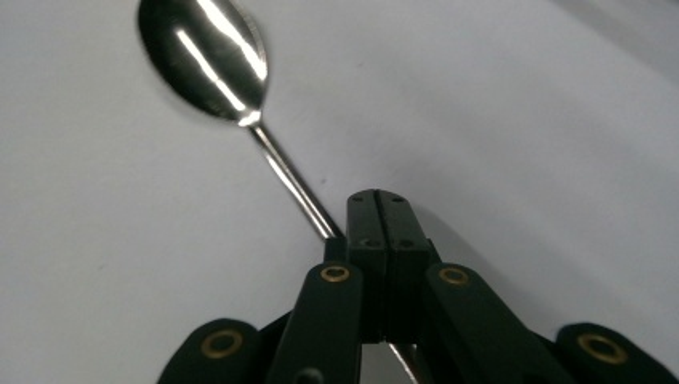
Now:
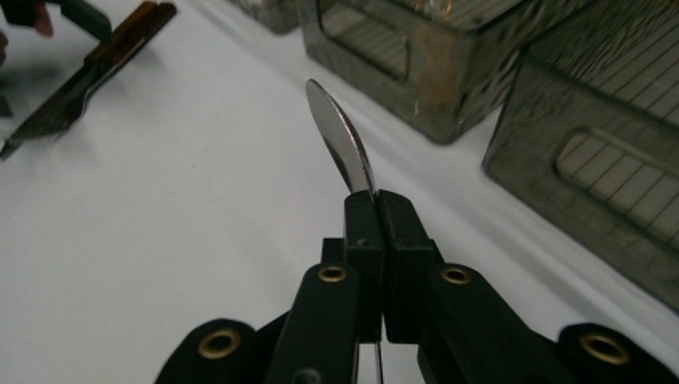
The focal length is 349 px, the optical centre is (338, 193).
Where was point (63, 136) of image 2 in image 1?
out of view
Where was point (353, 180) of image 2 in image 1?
moved
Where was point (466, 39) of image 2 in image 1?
out of view
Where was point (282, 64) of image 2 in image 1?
out of view
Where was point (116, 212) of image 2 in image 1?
out of view
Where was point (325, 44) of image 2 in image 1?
out of view
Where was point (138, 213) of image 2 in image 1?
out of view
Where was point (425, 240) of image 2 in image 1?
on the gripper
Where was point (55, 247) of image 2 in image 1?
out of view
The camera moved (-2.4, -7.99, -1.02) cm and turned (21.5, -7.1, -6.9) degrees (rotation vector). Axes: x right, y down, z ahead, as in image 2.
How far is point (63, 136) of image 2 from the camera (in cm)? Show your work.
In image 1: out of view, so can't triangulate
Estimated depth ≈ 25.8 cm
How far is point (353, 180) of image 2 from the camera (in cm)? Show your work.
In image 1: it moved, so can't triangulate
Estimated depth ≈ 12.7 cm
